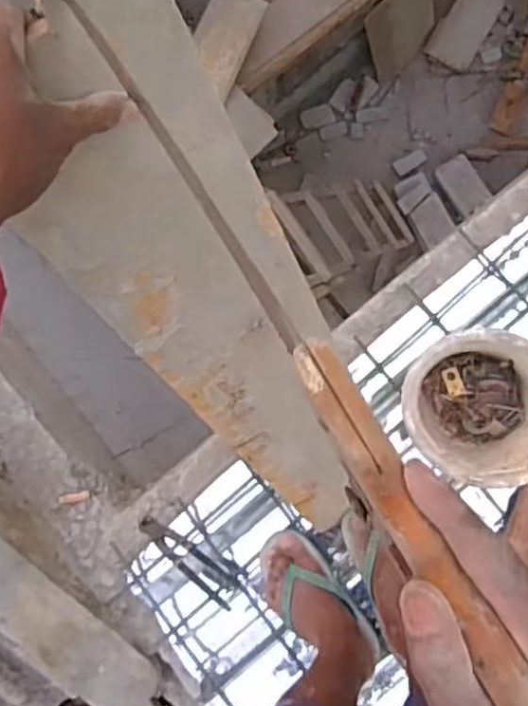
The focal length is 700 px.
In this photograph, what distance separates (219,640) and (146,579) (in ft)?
0.549

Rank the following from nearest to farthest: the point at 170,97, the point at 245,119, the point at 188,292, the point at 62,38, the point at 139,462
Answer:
the point at 62,38 → the point at 170,97 → the point at 188,292 → the point at 139,462 → the point at 245,119

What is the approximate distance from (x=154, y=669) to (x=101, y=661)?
0.100 m

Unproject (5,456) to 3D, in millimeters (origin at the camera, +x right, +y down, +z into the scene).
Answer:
(-475, 187, 1349)

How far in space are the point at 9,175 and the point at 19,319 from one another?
119.2 cm

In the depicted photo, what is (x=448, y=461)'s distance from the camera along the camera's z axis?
1100 mm

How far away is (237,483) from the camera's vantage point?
4.369 ft

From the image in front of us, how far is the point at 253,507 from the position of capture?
1.332 m

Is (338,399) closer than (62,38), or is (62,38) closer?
(338,399)

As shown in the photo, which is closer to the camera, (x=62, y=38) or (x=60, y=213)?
(x=62, y=38)

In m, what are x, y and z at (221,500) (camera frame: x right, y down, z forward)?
(-0.076, 0.265, 1.320)

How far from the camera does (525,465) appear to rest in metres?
1.084

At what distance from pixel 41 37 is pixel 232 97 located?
6.384 ft

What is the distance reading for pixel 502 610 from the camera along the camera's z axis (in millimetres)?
274

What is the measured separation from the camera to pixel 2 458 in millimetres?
1350

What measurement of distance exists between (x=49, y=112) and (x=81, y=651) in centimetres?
107.0

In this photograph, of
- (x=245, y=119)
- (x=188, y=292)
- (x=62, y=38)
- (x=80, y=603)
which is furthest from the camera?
(x=245, y=119)

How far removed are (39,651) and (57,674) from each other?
0.294 ft

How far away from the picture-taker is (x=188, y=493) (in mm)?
1315

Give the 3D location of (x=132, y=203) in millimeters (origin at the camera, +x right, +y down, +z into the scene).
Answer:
(-98, -112, 523)

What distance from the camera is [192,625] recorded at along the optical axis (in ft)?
4.281

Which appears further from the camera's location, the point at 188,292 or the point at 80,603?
the point at 80,603

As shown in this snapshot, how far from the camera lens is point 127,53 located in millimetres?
424
